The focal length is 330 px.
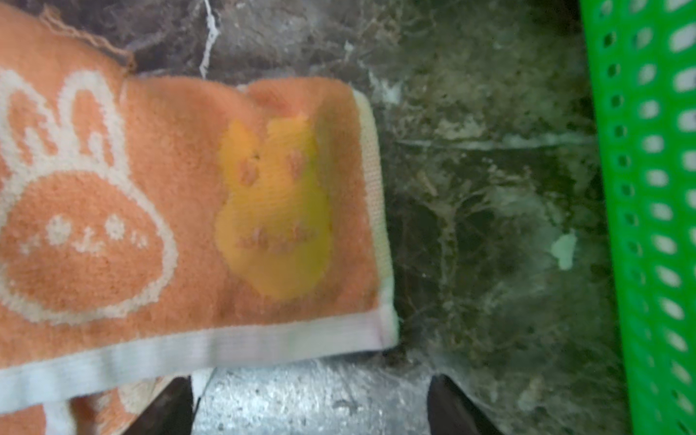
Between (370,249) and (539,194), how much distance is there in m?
0.06

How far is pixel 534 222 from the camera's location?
117 millimetres

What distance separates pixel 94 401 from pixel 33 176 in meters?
0.07

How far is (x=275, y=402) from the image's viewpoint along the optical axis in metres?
0.12

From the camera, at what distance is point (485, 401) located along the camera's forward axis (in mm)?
123

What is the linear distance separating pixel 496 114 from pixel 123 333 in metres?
0.14

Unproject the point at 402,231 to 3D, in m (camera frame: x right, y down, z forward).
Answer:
(0.018, 0.004, 0.116)

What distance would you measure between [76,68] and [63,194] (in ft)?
0.11

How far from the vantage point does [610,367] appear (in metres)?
0.12

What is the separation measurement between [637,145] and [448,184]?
4.6 cm

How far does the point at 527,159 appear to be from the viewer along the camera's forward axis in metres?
0.12

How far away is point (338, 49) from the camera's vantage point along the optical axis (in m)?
0.11

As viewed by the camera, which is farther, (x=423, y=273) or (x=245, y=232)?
(x=423, y=273)

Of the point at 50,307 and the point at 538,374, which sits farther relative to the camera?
the point at 538,374

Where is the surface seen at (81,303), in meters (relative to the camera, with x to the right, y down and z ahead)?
(-0.080, 0.024, 0.089)

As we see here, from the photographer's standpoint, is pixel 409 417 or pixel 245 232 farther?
pixel 409 417

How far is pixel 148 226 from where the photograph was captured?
92 mm

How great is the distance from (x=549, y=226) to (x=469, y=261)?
27 mm

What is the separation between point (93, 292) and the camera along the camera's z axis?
91 millimetres

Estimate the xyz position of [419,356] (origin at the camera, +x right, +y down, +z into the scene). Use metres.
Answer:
(0.024, 0.046, 0.121)

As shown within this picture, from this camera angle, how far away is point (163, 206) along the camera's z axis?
0.294 feet
